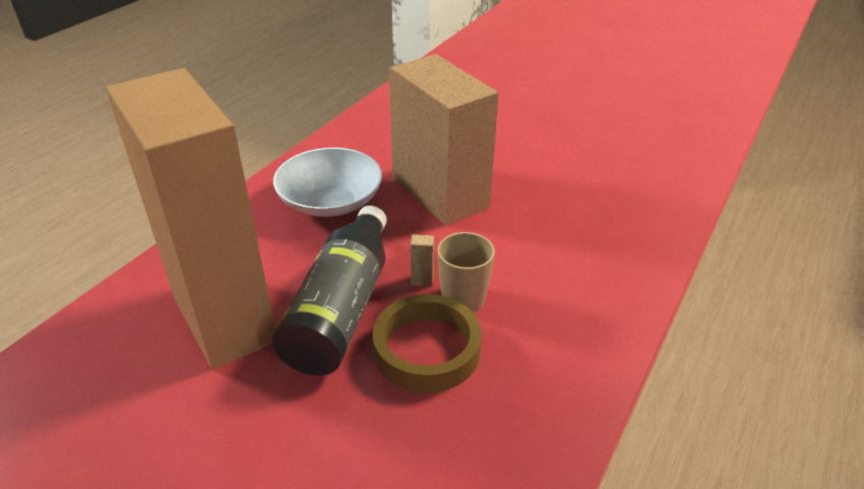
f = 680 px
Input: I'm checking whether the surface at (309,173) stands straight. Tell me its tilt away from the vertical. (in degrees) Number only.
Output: 50
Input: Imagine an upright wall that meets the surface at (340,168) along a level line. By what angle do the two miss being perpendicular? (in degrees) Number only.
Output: 41
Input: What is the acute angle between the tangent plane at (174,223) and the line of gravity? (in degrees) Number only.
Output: 1
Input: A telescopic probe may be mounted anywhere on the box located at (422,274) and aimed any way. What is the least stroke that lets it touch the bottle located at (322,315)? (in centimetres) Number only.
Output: 2.5
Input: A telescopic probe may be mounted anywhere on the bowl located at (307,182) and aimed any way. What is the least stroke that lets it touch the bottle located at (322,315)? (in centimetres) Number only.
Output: 1.7
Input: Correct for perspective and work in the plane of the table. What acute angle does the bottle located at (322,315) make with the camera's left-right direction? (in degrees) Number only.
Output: 77
